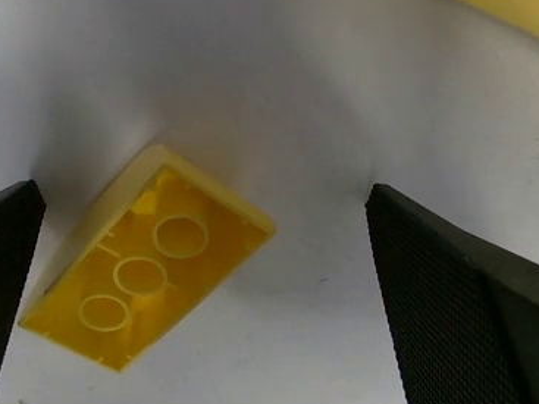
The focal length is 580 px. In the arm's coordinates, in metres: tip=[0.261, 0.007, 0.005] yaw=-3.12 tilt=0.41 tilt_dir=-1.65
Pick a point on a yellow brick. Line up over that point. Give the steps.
Yellow brick: pixel (146, 260)
Where the gripper would land: (201, 192)
Offset right in the image ~ -0.013 m
Offset up in the image ~ -0.005 m
Image right, in the arm's axes = (cos(yaw), sin(yaw)) = (cos(-3.12), sin(-3.12)) = (-1.000, -0.022)
Image up, in the arm's axes = (-sin(yaw), cos(yaw)) = (0.022, -1.000)
Move = offset right * image right + offset up * image up = -0.013 * (-1.000, -0.022) + (-0.005) * (0.022, -1.000) = (0.013, 0.005) m
Target = tip + move = (0.261, 0.007) + (0.013, 0.005) = (0.274, 0.012) m
Distance to move = sqrt(0.013**2 + 0.005**2) = 0.014 m
Lined up before moving (within 0.02 m)? 0.014 < 0.02, so yes
